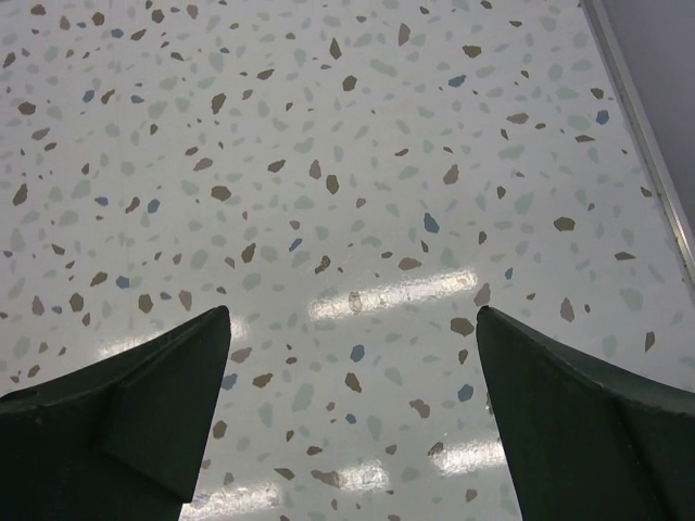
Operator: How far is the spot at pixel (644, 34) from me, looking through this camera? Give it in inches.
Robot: 17.1
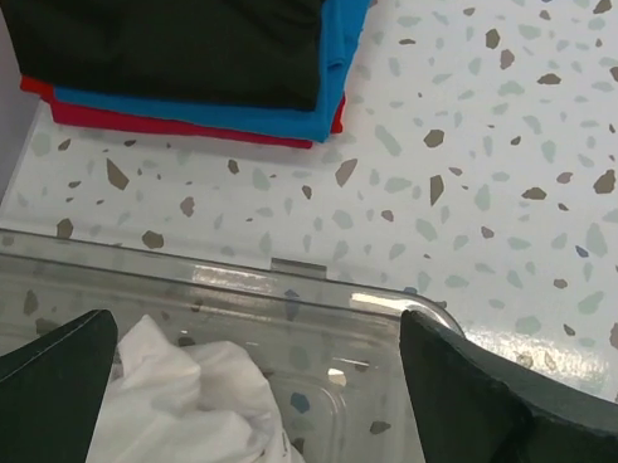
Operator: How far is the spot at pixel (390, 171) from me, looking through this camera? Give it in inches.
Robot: 16.1
